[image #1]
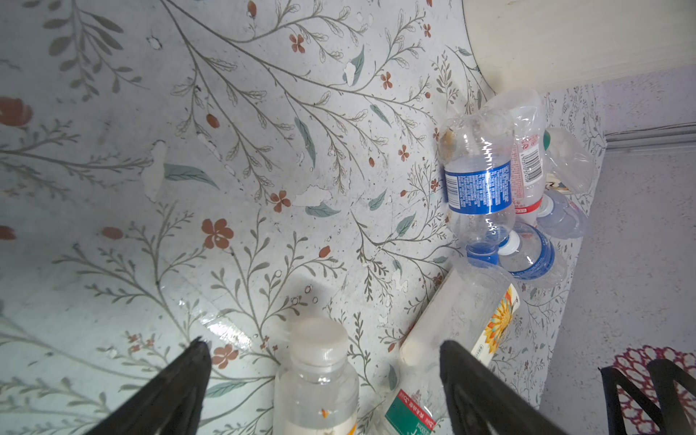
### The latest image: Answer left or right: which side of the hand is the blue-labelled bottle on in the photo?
right

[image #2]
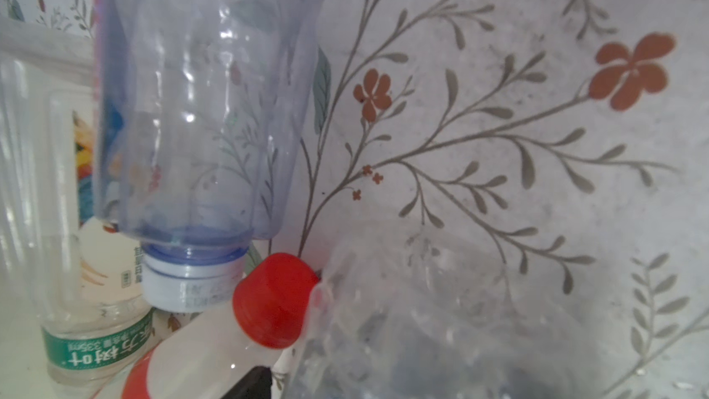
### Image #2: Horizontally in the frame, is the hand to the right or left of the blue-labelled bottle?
right

